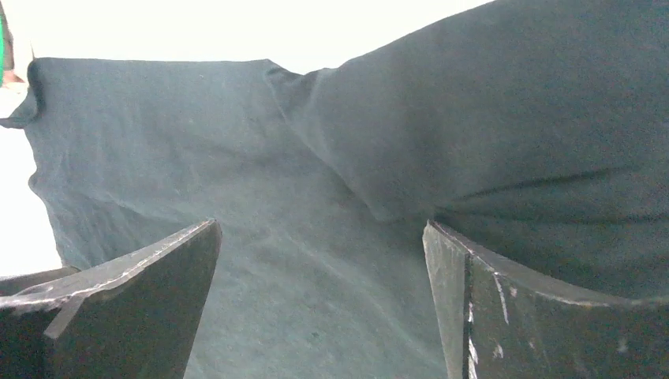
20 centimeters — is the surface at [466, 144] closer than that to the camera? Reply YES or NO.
YES.
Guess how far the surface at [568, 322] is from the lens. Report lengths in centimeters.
5.5 centimeters.
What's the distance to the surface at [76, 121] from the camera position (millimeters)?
322 millimeters.
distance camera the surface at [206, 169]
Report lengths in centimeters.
23.2 centimeters.
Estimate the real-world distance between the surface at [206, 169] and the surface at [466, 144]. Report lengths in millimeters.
170 millimeters.
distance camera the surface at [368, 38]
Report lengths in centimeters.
14.8 centimeters.
